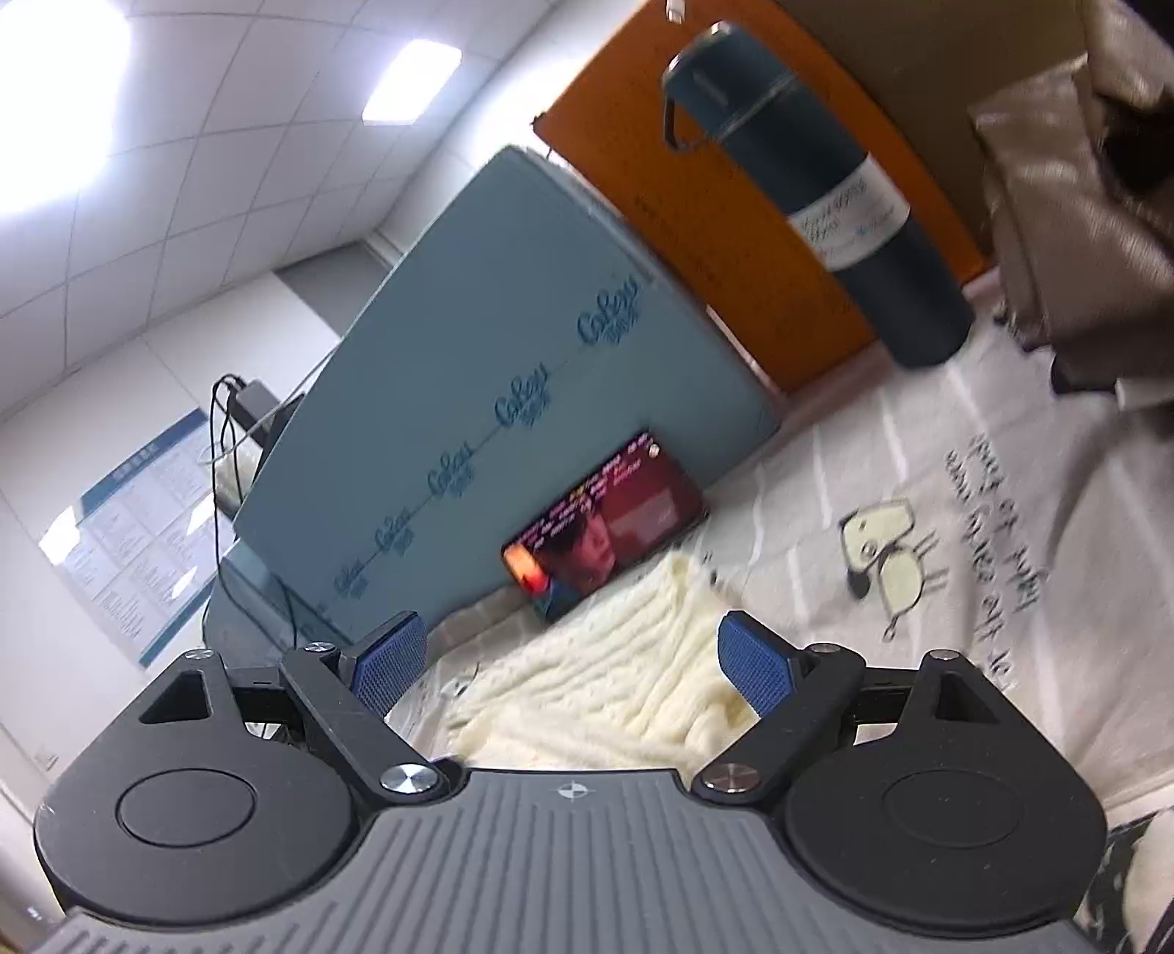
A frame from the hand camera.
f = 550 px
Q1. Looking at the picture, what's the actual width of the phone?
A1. Maybe 7.0 cm.

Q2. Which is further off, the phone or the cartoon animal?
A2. Farther: the phone

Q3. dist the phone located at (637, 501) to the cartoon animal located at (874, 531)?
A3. Roughly 19.7 cm in a straight line.

